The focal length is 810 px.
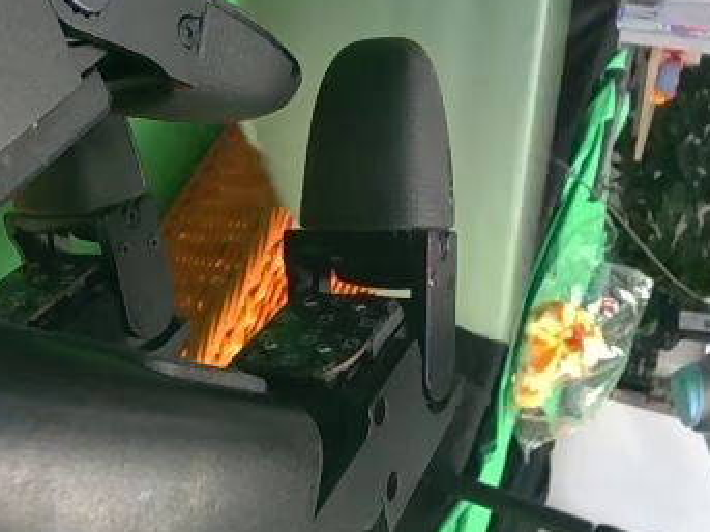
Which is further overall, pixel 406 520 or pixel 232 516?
pixel 406 520

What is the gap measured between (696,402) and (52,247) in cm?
149.1

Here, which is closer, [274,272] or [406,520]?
[274,272]

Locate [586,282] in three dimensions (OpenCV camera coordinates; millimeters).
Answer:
(305, 21, 1071)

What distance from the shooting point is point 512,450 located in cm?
111.0

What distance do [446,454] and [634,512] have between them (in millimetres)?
1089

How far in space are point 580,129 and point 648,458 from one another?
106.1 cm

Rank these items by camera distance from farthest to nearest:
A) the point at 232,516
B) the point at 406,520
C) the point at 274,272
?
the point at 406,520 > the point at 274,272 > the point at 232,516

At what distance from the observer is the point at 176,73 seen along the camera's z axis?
0.131 metres

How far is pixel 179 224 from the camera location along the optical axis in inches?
15.79

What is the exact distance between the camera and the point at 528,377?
1.043 metres

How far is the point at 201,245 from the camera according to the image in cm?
37.9

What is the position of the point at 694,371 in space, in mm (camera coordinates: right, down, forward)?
(605, 188, 1452)

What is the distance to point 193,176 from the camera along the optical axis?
430 millimetres

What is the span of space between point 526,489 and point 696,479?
818 millimetres

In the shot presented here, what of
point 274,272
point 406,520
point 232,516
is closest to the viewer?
point 232,516

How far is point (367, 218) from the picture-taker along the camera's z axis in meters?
0.167

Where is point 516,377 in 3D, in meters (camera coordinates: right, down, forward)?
(0.207, 0.143, 1.044)

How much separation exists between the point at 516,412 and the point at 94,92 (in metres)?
1.004

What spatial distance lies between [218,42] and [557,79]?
3.502ft

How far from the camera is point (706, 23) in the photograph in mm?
1165

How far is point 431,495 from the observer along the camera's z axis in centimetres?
88.9
